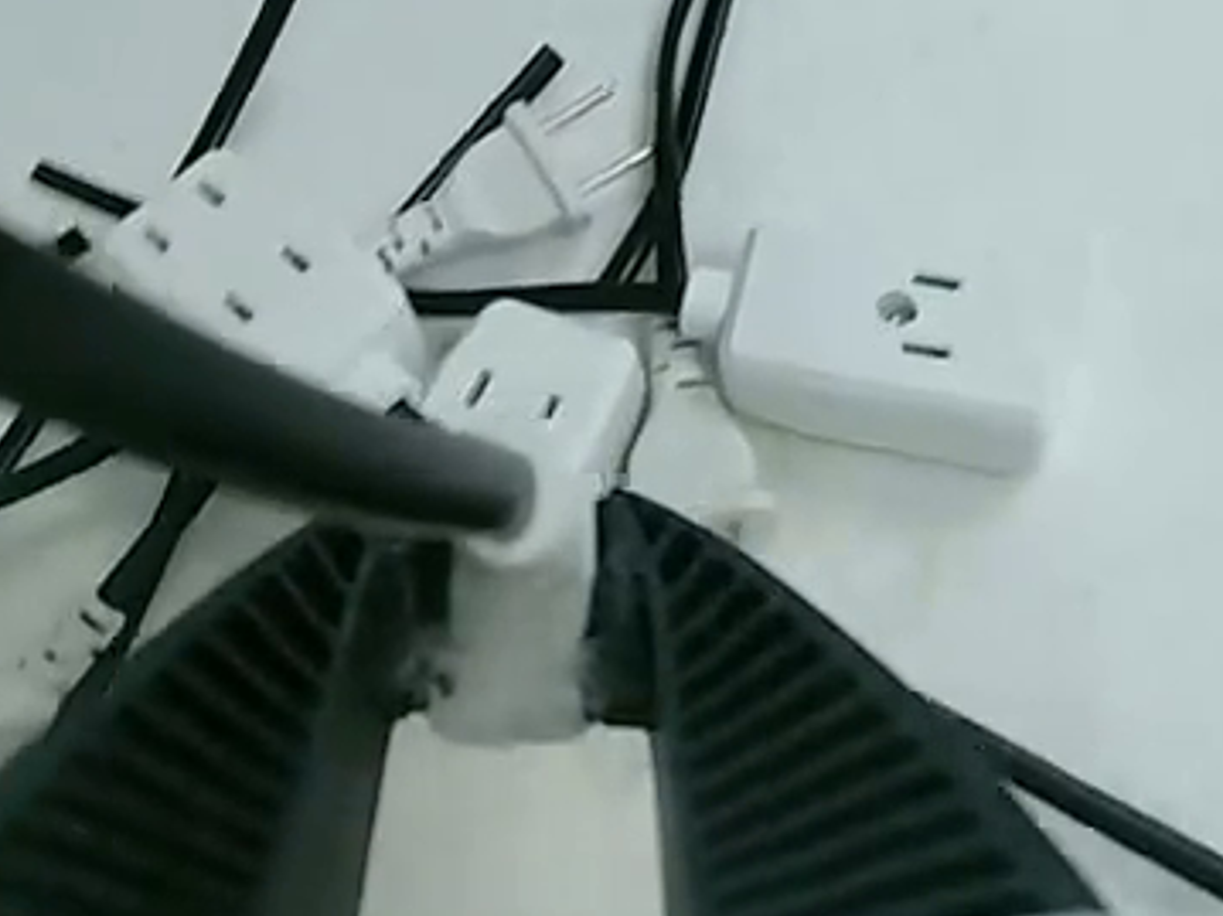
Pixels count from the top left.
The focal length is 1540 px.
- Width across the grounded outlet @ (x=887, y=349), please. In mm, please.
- Roughly 34 mm.
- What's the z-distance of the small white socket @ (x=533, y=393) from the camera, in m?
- Roughly 0.239 m.
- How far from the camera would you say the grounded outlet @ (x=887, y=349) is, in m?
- Roughly 0.237 m.
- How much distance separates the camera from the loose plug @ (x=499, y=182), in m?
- Roughly 0.273 m.
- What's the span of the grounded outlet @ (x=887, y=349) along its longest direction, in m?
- Roughly 0.057 m.
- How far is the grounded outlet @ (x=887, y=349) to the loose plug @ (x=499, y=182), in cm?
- Roughly 7.6 cm.
